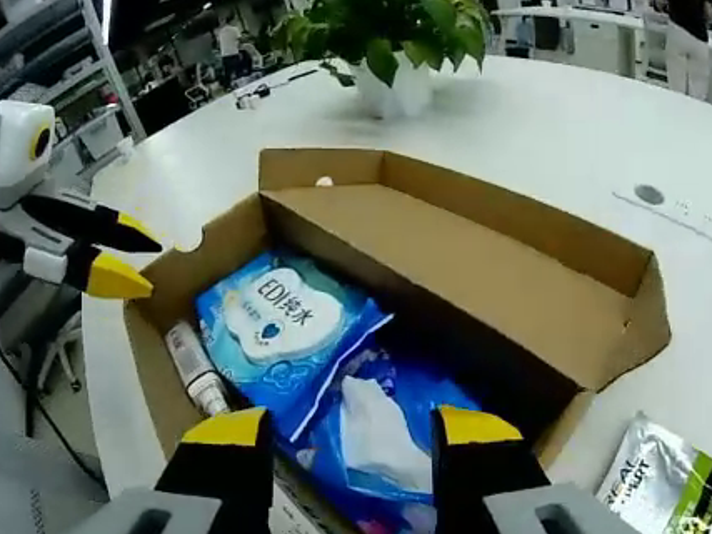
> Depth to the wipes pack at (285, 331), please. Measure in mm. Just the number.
231
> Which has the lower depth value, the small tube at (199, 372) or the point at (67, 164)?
small tube at (199, 372)
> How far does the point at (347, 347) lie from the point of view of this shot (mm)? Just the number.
197
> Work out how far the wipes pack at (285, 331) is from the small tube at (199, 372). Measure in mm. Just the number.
81
